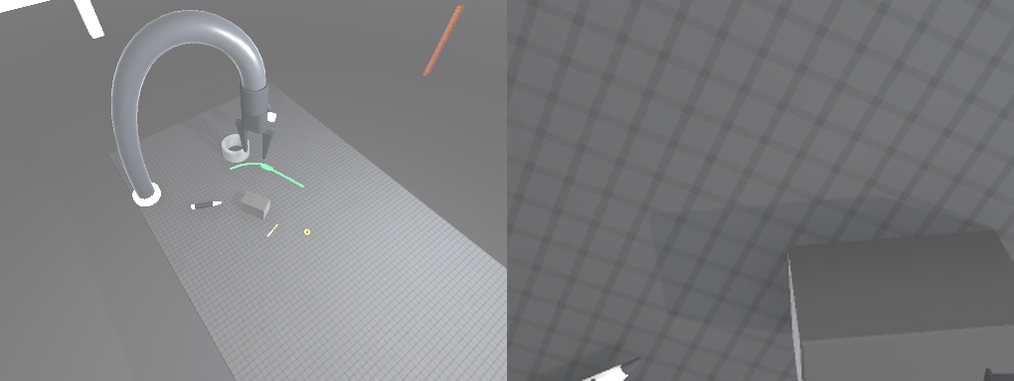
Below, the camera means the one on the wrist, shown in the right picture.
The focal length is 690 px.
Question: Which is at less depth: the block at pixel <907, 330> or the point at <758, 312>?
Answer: block at pixel <907, 330>

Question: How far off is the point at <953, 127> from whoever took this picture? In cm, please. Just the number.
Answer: 24.7

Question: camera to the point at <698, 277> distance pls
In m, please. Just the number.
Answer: 0.278

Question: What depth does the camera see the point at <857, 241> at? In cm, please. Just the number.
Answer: 27.0

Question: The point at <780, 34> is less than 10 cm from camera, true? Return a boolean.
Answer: false

